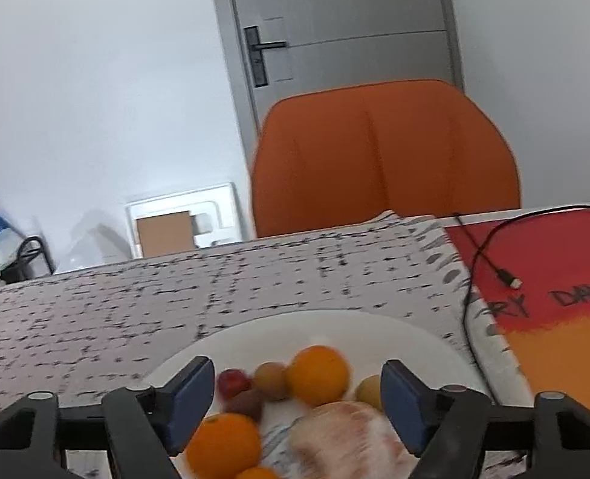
[request] Order the spot at pixel column 445, row 25 and the spot at pixel column 110, row 209 by distance to the camera: which is closest?
[reply] The spot at pixel column 445, row 25
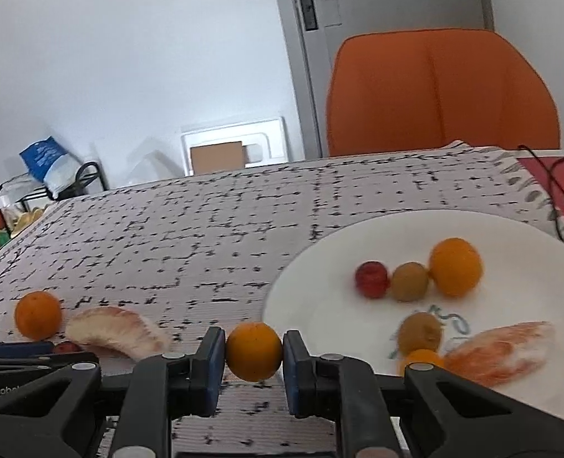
[request] Order the spot at pixel column 168, row 302 and the spot at pixel column 553, row 392 by distance to the camera: which is closest?
[reply] The spot at pixel column 553, row 392
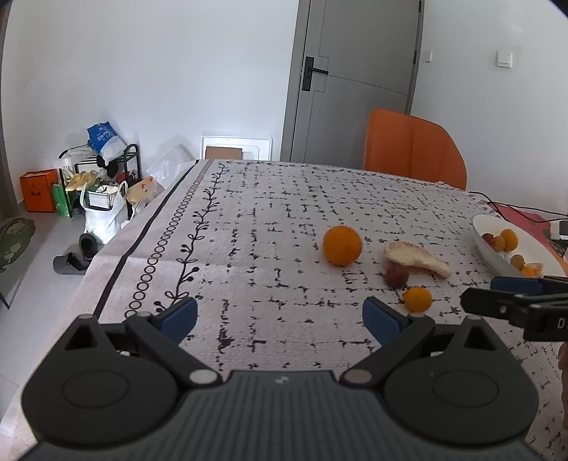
[request] Order the spot at pixel column 378, row 37 and the spot at pixel column 250, row 357 by distance to the camera: which is closest?
[reply] The spot at pixel column 250, row 357
